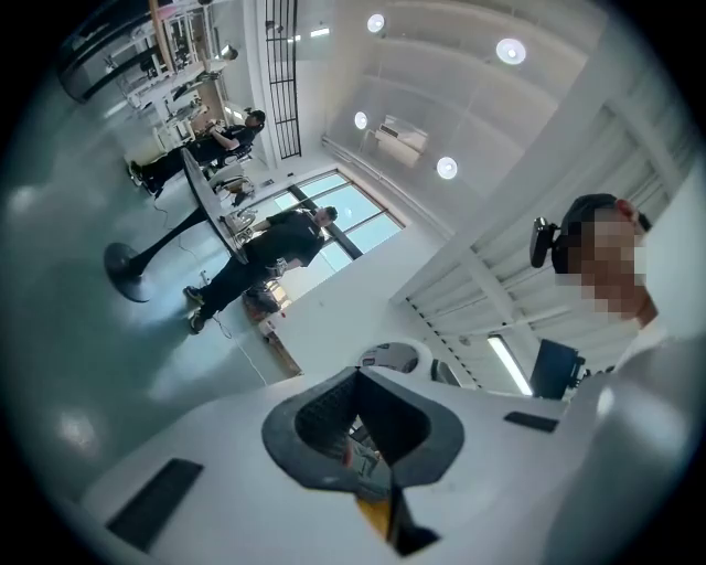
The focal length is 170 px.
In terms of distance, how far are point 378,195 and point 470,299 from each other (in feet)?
14.02

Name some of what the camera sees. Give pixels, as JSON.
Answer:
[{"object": "table", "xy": [210, 199]}]

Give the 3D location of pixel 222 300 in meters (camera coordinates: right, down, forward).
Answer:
(-1.304, 0.169, 1.337)

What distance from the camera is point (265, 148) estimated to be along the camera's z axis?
166.85 inches

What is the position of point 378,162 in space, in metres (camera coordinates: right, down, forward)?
(0.759, -4.236, 5.035)

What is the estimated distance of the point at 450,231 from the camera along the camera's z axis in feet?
13.53

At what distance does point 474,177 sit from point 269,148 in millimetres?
6372

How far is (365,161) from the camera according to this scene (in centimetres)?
490.6

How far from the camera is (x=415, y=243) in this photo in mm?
4238

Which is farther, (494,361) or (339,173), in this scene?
(339,173)

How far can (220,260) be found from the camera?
2716mm

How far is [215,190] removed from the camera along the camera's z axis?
11.437ft

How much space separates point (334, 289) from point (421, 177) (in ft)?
13.89

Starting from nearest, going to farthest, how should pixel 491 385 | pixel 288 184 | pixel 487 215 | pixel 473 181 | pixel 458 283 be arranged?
pixel 487 215, pixel 458 283, pixel 491 385, pixel 473 181, pixel 288 184

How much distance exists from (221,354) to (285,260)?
1.09 m

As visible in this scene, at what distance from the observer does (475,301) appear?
2.07 metres

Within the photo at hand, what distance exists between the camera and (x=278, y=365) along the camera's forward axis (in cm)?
231.1
